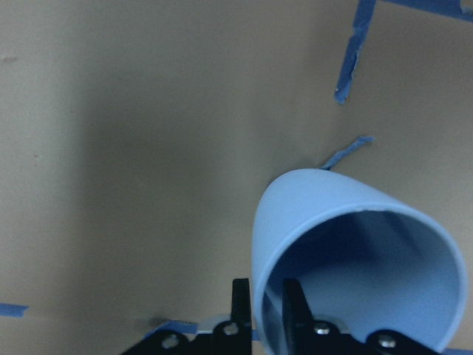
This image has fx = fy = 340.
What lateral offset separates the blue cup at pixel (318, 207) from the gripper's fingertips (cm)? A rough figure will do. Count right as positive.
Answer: 2
